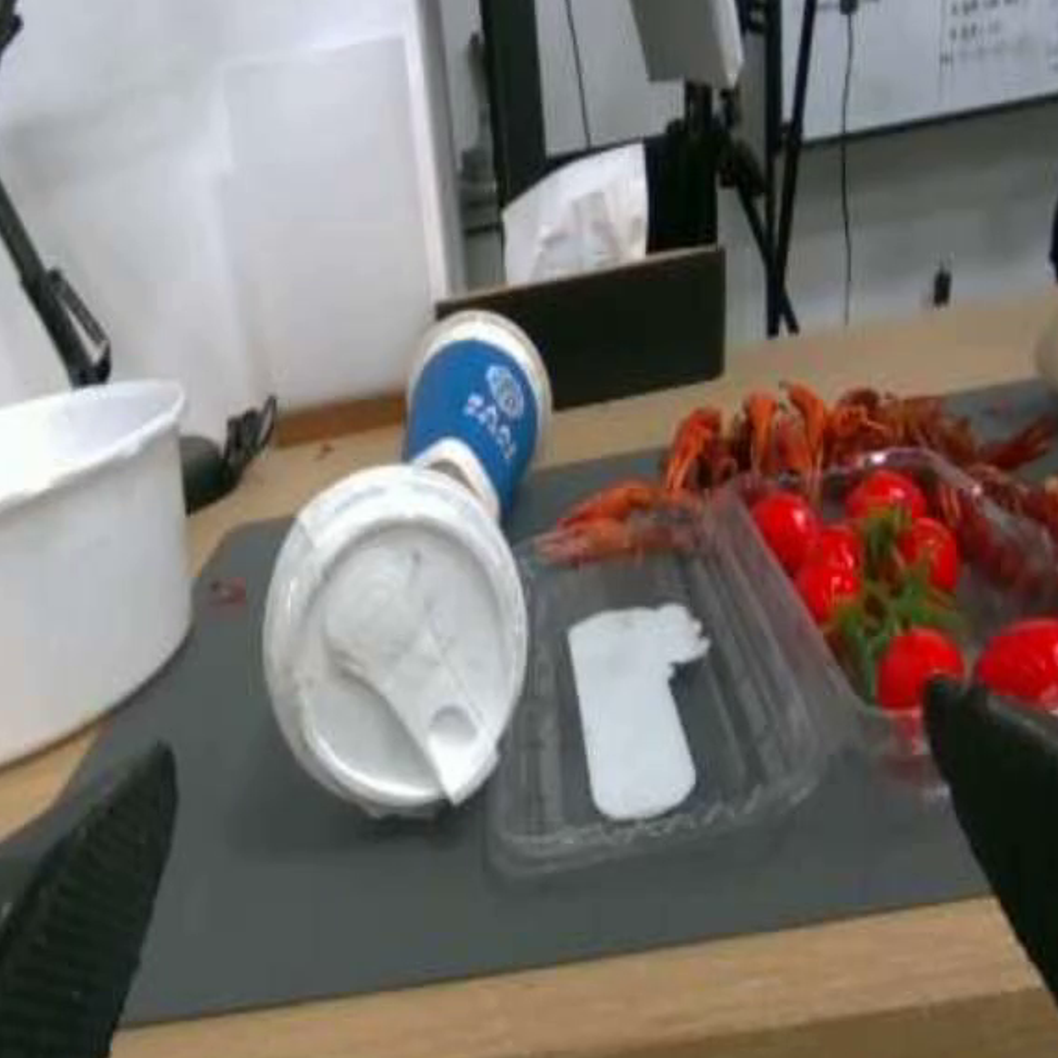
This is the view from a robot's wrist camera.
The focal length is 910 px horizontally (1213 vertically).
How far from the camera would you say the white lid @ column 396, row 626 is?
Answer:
28.7 cm.
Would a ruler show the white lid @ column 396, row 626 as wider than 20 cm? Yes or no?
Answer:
No.
